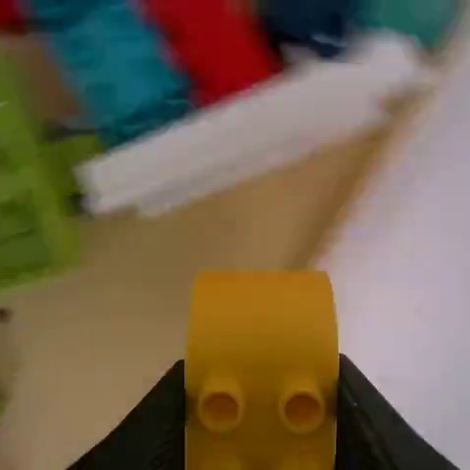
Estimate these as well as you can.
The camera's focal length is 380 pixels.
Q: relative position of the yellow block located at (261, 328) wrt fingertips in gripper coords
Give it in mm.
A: 0 left, then 20 up, then 5 back
